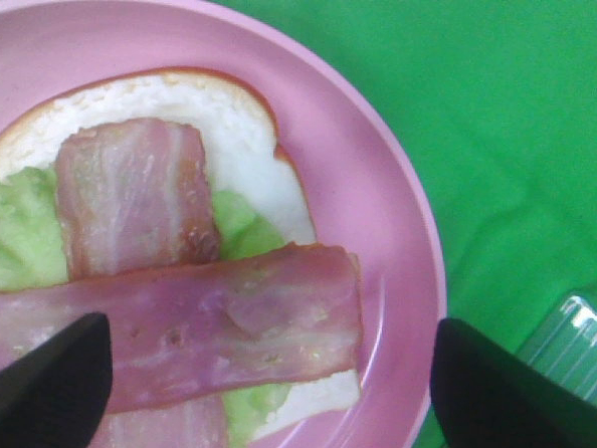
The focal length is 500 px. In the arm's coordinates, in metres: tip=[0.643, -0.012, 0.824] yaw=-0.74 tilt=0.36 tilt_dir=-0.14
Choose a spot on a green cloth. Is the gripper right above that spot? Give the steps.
Green cloth: pixel (482, 87)
Going straight down, the gripper lands at: (245, 313)
Offset right in the image ≈ 0.099 m
Offset up in the image ≈ 0.070 m
Image right, in the arm's axes = (cos(yaw), sin(yaw)) = (cos(-0.74), sin(-0.74)) = (0.738, -0.674)
Image up, in the arm's axes = (-sin(yaw), cos(yaw)) = (0.674, 0.738)
Move = offset right × image right + offset up × image up = 0.099 × (0.738, -0.674) + 0.070 × (0.674, 0.738) = (0.120, -0.015) m
Goal = tip + move = (0.643, -0.012) + (0.120, -0.015) = (0.763, -0.027) m
Length of the move = √(0.120² + (-0.015)²) = 0.121 m
Lined up (within 0.02 m)? 0.121 ≥ 0.02, so no
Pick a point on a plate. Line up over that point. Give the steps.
Plate: pixel (22, 50)
Going straight down, the gripper lands at: (245, 313)
Offset right in the image ≈ -0.057 m
Offset up in the image ≈ 0.075 m
Image right, in the arm's axes = (cos(yaw), sin(yaw)) = (cos(-0.74), sin(-0.74)) = (0.738, -0.674)
Image up, in the arm's axes = (-sin(yaw), cos(yaw)) = (0.674, 0.738)
Move = offset right × image right + offset up × image up = -0.057 × (0.738, -0.674) + 0.075 × (0.674, 0.738) = (0.008, 0.094) m
Goal = tip + move = (0.643, -0.012) + (0.008, 0.094) = (0.651, 0.082) m
Length of the move = √(0.008² + 0.094²) = 0.094 m
Already lined up (within 0.02 m)? 0.094 ≥ 0.02, so no
